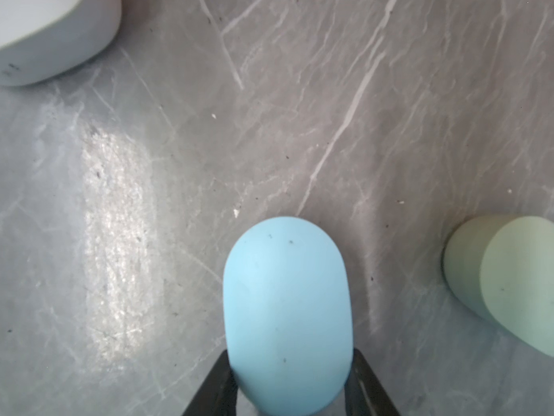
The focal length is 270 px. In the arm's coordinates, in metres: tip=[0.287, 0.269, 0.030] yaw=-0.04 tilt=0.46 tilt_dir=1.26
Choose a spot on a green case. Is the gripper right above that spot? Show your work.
Green case: at (537, 284)
Spot straight below the gripper: (288, 362)
Error right in the picture: about 0.088 m
Error up in the picture: about 0.025 m
Picture right, in the arm's axes = (cos(yaw), sin(yaw)) = (cos(-0.04), sin(-0.04)) = (0.999, -0.040)
Picture up, in the arm's axes = (-sin(yaw), cos(yaw)) = (0.040, 0.999)
Move = error right * picture right + error up * picture up = 0.088 * (0.999, -0.040) + 0.025 * (0.040, 0.999) = (0.089, 0.021) m
Goal = tip + move = (0.287, 0.269) + (0.089, 0.021) = (0.376, 0.290) m
Length of the move = sqrt(0.089^2 + 0.021^2) = 0.091 m
Lined up (within 0.02 m)? 0.091 >= 0.02, so no
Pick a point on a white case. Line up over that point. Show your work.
White case: at (13, 23)
Spot straight below the gripper: (288, 362)
Error right in the picture: about -0.077 m
Error up in the picture: about 0.100 m
Picture right, in the arm's axes = (cos(yaw), sin(yaw)) = (cos(-0.04), sin(-0.04)) = (0.999, -0.040)
Picture up, in the arm's axes = (-sin(yaw), cos(yaw)) = (0.040, 0.999)
Move = error right * picture right + error up * picture up = -0.077 * (0.999, -0.040) + 0.100 * (0.040, 0.999) = (-0.073, 0.103) m
Goal = tip + move = (0.287, 0.269) + (-0.073, 0.103) = (0.214, 0.372) m
Length of the move = sqrt((-0.073)^2 + 0.103^2) = 0.126 m
Already lined up (within 0.02 m)? 0.126 >= 0.02, so no
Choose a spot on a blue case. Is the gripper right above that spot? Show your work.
Blue case: at (286, 309)
Spot straight below the gripper: (288, 362)
Error right in the picture: about -0.002 m
Error up in the picture: about 0.023 m
Picture right, in the arm's axes = (cos(yaw), sin(yaw)) = (cos(-0.04), sin(-0.04)) = (0.999, -0.040)
Picture up, in the arm's axes = (-sin(yaw), cos(yaw)) = (0.040, 0.999)
Move = error right * picture right + error up * picture up = -0.002 * (0.999, -0.040) + 0.023 * (0.040, 0.999) = (-0.001, 0.023) m
Goal = tip + move = (0.287, 0.269) + (-0.001, 0.023) = (0.286, 0.292) m
Length of the move = sqrt((-0.001)^2 + 0.023^2) = 0.023 m
Lined up (within 0.02 m)? 0.023 >= 0.02, so no
